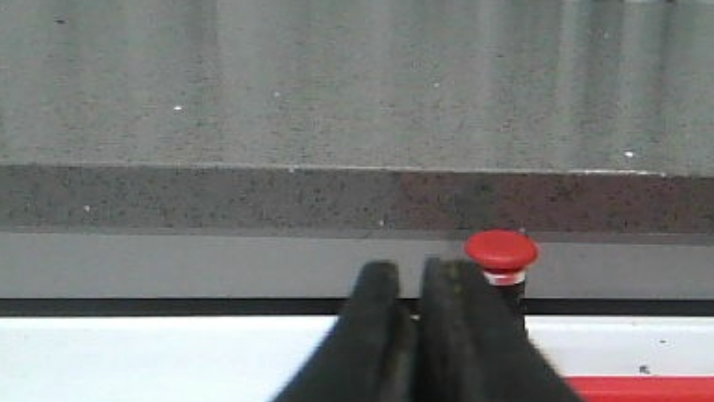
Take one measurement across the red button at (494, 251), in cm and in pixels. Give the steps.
Actual size ~ 3.8 cm
Endpoints: (466, 251), (538, 251)
Size in the image = 538 - 466 = 72 px
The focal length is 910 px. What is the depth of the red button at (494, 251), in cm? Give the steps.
Depth = focal length * actual size / size in the image = 910 * 3.8 / 72 = 48.0 cm
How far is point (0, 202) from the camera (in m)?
0.52
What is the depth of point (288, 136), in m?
0.57
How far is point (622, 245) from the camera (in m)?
0.55
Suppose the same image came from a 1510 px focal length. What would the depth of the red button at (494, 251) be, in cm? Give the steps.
Depth = focal length * actual size / size in the image = 1510 * 3.8 / 72 = 79.7 cm
